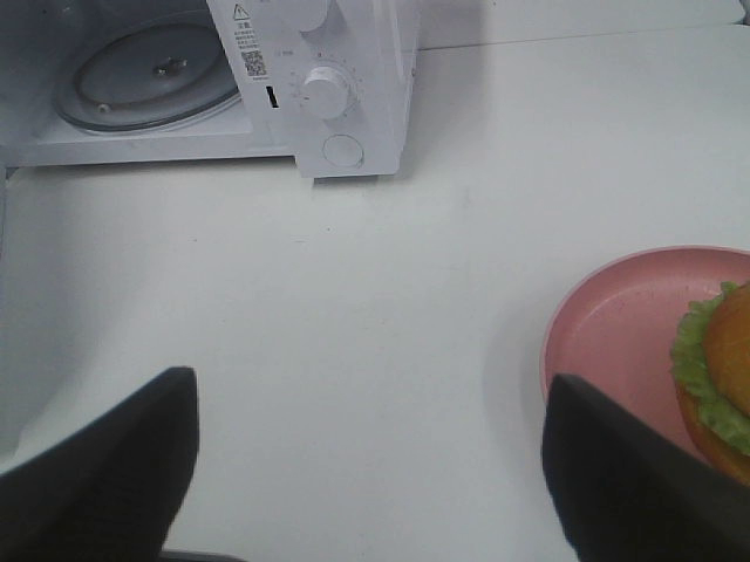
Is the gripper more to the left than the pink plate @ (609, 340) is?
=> Yes.
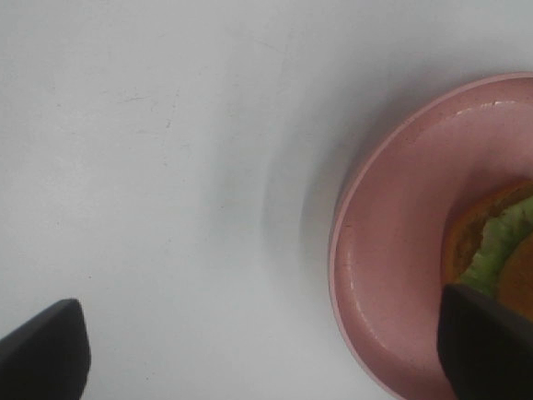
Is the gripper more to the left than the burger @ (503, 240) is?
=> Yes.
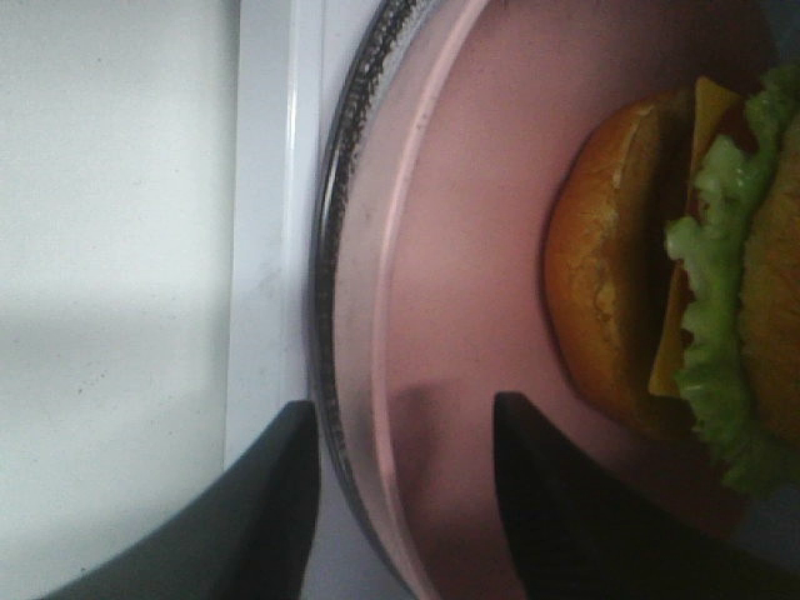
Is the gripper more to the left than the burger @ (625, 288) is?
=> Yes.
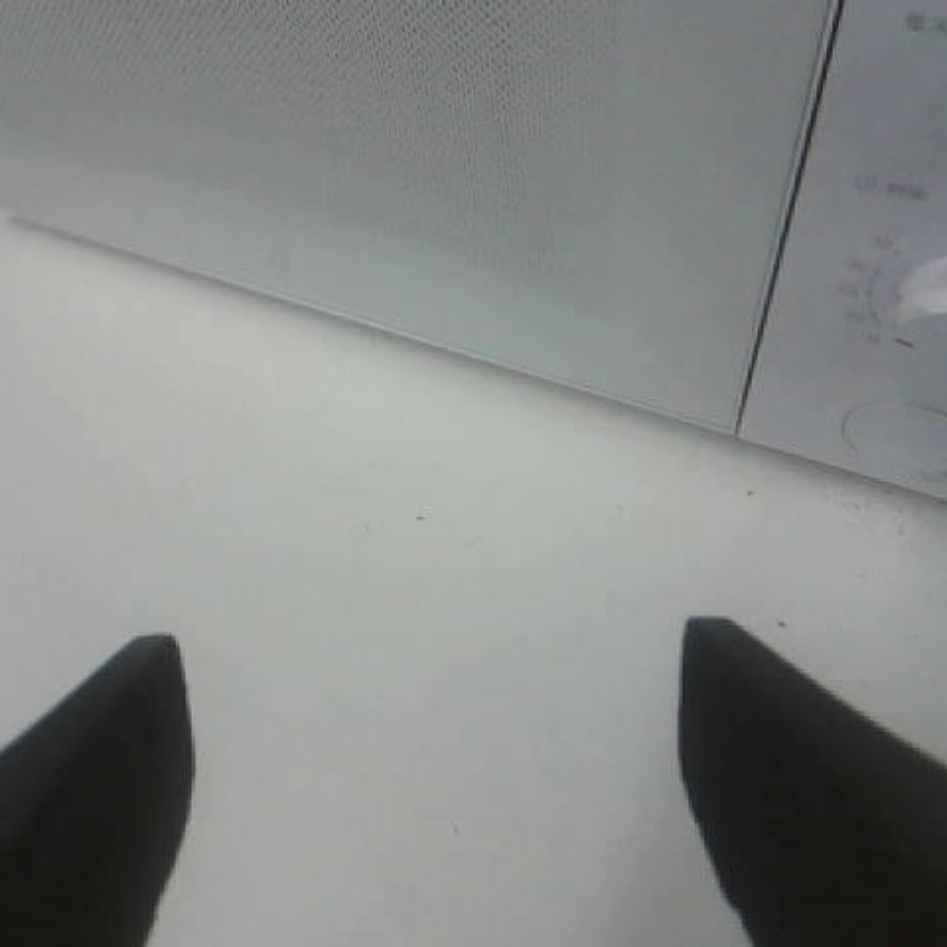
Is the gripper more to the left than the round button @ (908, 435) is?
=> Yes.
